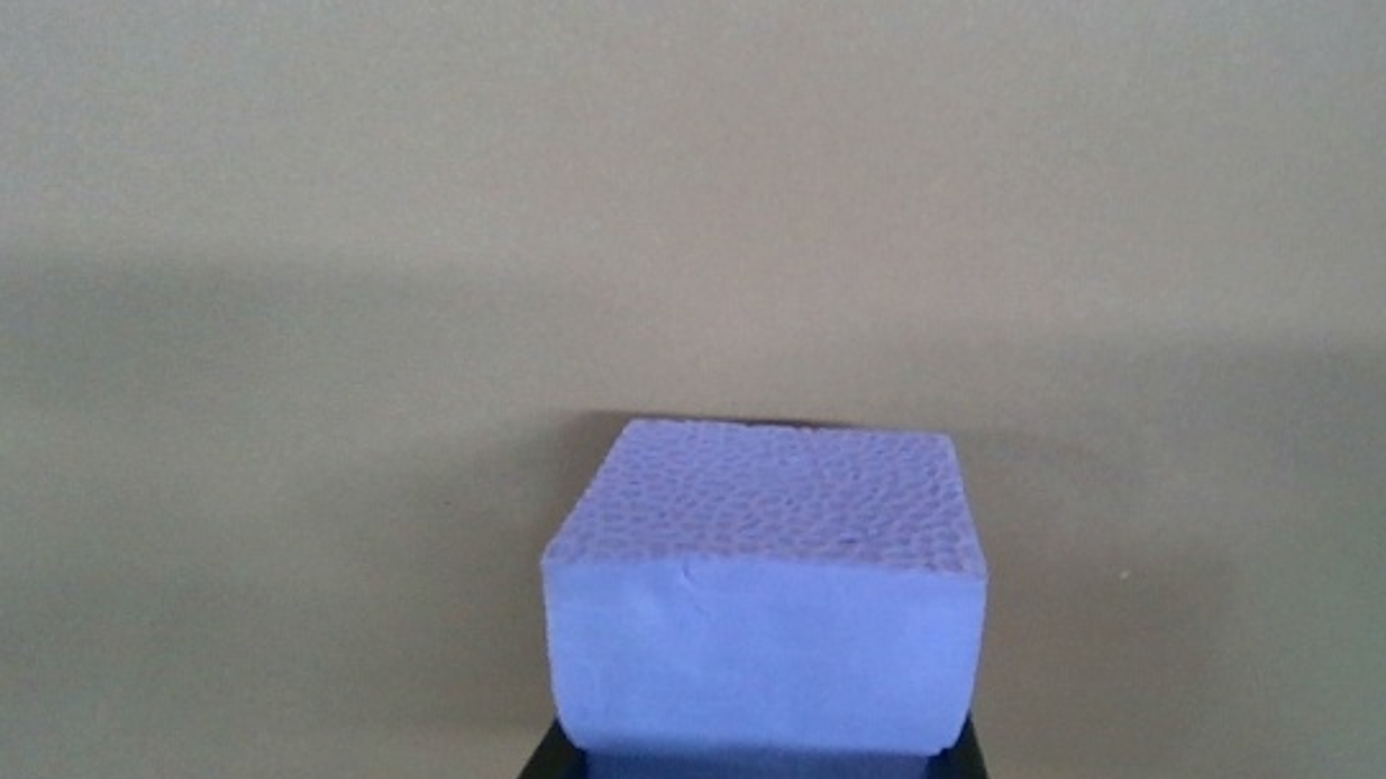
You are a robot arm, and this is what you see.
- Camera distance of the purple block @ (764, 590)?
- It's 5.2in away.
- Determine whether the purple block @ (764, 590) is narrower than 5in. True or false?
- True
